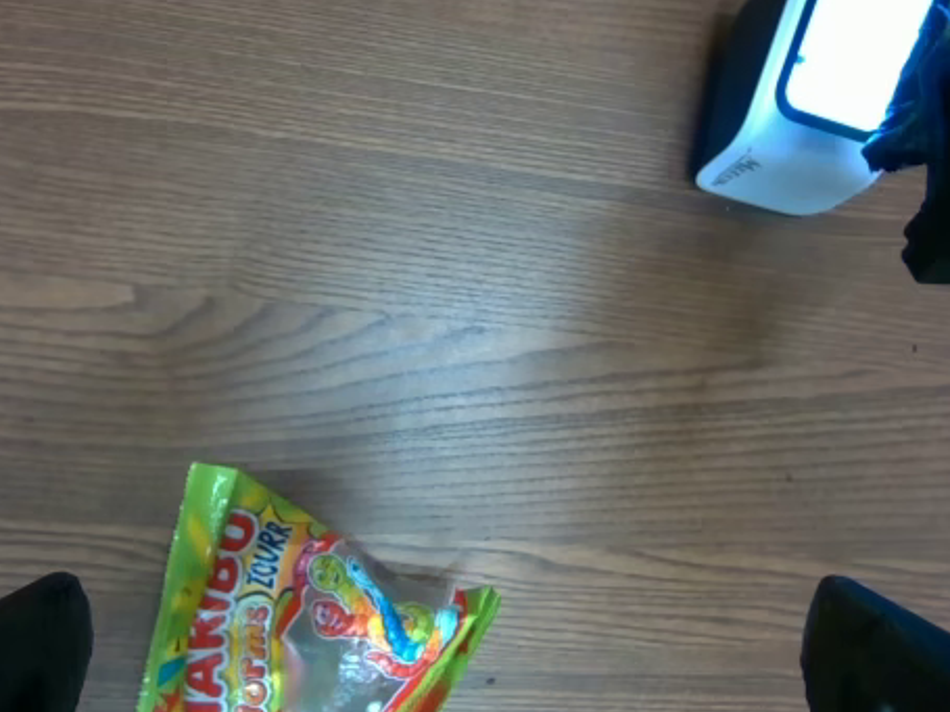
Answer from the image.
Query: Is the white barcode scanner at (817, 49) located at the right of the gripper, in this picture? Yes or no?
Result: yes
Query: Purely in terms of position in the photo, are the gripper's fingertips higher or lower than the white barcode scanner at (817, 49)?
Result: lower
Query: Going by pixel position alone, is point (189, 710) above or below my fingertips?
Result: below
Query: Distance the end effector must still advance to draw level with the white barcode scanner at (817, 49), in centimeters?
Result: 31.0
